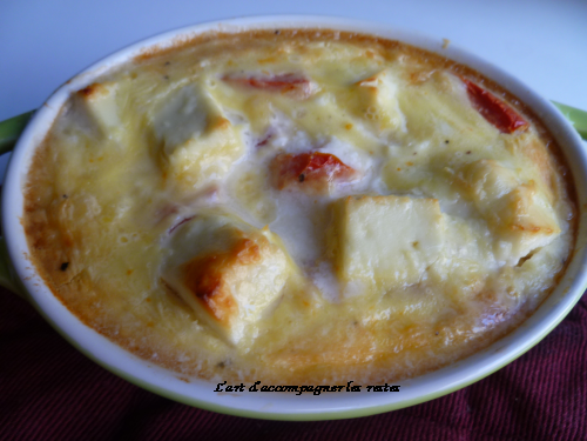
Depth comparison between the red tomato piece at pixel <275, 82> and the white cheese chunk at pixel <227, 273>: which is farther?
The red tomato piece
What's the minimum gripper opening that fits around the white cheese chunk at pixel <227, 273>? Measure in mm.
Approx. 31 mm
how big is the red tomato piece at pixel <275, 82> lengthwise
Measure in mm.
Approx. 31 mm
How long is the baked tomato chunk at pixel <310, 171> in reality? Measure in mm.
Approx. 27 mm
